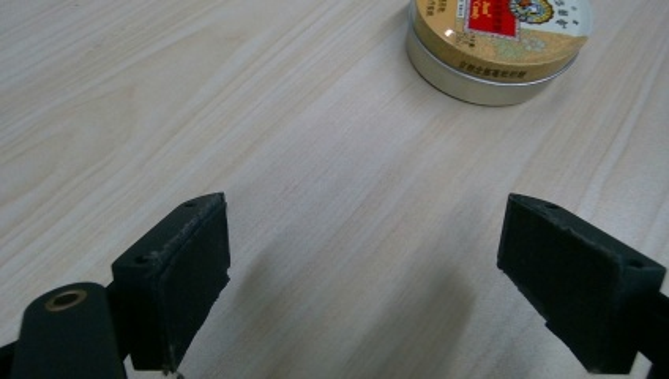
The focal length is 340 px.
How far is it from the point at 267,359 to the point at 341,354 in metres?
0.023

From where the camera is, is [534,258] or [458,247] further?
[458,247]

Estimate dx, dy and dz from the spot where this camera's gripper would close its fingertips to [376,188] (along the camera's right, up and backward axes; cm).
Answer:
(0.6, 0.8, -1.5)

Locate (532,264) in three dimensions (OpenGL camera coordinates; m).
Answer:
(0.047, -0.018, -0.081)

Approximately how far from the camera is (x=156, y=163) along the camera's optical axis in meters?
0.133

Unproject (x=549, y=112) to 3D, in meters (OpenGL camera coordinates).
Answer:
(0.091, 0.032, -0.143)

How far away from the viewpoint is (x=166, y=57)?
15.6 centimetres

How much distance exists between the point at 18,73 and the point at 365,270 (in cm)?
17.5

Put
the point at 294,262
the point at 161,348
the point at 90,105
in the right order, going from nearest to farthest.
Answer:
1. the point at 161,348
2. the point at 294,262
3. the point at 90,105

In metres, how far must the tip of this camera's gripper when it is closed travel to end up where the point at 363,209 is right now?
0.011

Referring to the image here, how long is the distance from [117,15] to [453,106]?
0.167 metres

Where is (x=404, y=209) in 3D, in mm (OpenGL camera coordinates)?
(25, -7, -125)

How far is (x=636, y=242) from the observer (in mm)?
120

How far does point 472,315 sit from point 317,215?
6.1 cm

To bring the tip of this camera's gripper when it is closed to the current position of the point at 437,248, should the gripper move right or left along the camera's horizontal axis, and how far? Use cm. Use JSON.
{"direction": "right", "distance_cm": 2.6}

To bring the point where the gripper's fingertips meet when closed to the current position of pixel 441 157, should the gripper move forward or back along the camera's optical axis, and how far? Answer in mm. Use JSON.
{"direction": "forward", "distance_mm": 21}

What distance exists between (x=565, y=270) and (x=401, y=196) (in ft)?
0.203

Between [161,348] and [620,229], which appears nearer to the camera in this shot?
[161,348]

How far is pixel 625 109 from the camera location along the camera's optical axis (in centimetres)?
14.5

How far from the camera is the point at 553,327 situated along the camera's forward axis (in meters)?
0.075

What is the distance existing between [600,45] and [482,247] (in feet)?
0.401

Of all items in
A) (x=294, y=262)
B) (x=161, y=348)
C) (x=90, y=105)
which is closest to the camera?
(x=161, y=348)

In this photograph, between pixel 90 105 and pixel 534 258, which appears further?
pixel 90 105

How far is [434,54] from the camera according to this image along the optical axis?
0.442 ft

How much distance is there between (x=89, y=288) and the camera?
0.203 feet

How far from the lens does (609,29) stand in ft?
0.541

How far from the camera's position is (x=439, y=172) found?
0.131 metres
